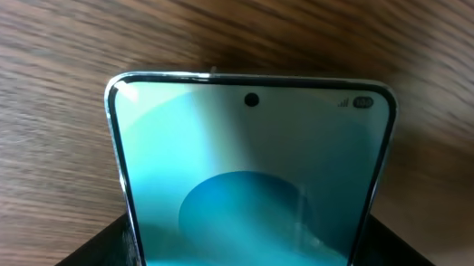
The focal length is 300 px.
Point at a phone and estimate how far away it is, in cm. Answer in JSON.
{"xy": [250, 151], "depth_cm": 6.9}
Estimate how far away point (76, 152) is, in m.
0.082
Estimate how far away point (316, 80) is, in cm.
6.6
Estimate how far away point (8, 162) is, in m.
0.080
